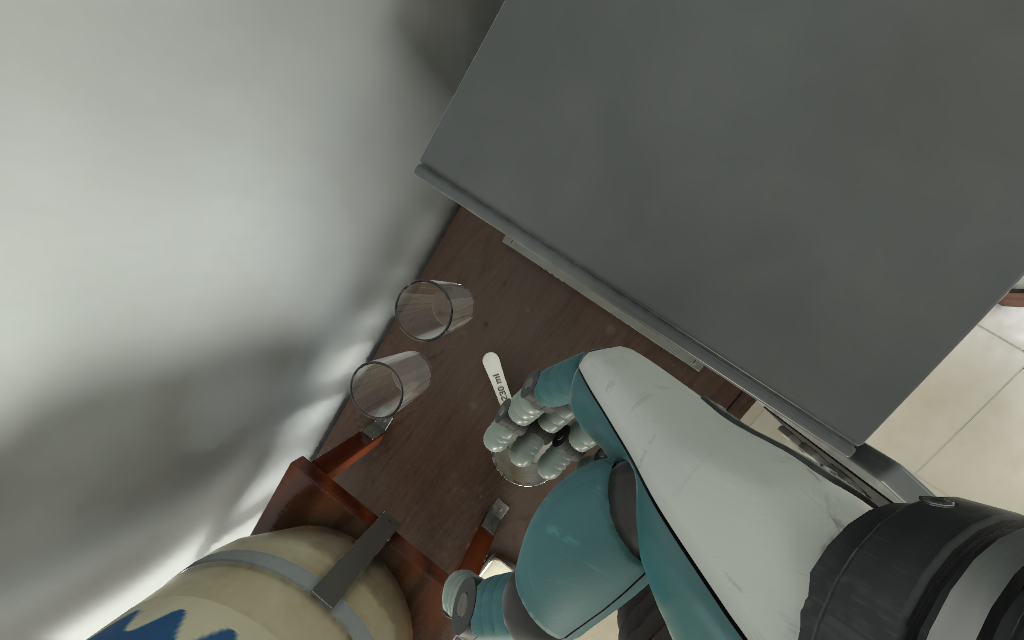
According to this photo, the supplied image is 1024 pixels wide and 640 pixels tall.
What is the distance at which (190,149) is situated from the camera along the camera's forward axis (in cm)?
19.2

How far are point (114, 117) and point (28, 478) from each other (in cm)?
22.0

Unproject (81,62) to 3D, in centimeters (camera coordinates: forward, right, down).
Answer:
(14.4, -16.3, -9.7)

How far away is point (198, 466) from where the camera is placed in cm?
35.4

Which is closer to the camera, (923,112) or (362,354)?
(923,112)

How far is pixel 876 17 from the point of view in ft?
0.598

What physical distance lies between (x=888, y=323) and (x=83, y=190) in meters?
0.384

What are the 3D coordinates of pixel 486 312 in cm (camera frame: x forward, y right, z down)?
(49.0, -3.3, -1.0)

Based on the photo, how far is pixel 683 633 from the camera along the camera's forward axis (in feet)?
0.222

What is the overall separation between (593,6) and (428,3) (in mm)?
127

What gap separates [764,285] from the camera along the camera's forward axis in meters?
0.204

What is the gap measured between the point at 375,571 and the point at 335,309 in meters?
0.257

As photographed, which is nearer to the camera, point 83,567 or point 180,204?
point 180,204

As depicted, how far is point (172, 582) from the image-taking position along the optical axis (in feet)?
1.014

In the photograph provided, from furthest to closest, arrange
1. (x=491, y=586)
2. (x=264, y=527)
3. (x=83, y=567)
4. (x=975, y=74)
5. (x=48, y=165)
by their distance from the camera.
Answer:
1. (x=264, y=527)
2. (x=83, y=567)
3. (x=975, y=74)
4. (x=48, y=165)
5. (x=491, y=586)

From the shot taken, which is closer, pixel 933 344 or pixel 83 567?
pixel 933 344

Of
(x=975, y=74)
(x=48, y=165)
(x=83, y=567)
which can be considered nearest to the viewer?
(x=48, y=165)

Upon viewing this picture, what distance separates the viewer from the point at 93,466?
0.836 feet

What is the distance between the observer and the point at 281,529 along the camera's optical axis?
0.409 metres

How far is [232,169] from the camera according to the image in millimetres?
217

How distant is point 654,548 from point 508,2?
0.270 m

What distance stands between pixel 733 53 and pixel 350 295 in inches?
14.58

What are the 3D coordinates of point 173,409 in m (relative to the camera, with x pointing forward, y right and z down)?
(0.286, -0.254, 0.067)
